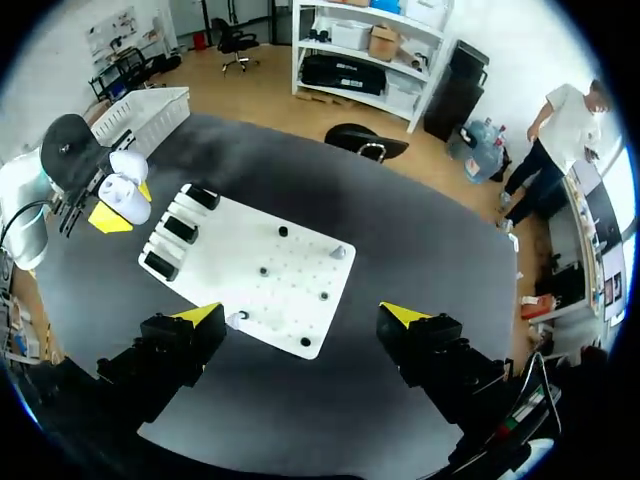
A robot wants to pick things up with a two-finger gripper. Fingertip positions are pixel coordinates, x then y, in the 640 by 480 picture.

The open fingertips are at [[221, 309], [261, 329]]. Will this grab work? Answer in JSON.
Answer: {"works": true}

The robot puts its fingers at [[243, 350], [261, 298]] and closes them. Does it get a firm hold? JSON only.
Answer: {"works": false, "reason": "slips"}

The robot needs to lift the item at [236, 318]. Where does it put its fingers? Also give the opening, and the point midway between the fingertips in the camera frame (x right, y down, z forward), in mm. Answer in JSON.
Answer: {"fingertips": [[228, 312], [253, 325]], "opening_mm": 35, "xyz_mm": [-80, 102, 228]}

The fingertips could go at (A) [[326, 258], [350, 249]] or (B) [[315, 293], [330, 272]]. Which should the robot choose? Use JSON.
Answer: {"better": "A", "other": "misses"}

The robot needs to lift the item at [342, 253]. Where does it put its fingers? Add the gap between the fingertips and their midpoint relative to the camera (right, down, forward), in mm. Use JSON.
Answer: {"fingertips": [[331, 264], [345, 245]], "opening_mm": 32, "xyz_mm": [39, 28, 272]}

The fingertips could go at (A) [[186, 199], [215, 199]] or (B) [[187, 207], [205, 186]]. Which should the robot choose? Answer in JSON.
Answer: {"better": "B", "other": "finger_hits_object"}

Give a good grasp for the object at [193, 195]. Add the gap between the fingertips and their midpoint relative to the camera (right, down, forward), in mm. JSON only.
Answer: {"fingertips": [[197, 211], [212, 189]], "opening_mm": 43, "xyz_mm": [-159, -50, 296]}

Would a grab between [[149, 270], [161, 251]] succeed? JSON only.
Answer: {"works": true}

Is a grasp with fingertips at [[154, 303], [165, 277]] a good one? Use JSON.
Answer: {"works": false, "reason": "finger_hits_object"}

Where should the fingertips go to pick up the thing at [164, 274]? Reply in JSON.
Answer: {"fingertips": [[157, 280], [171, 254]]}

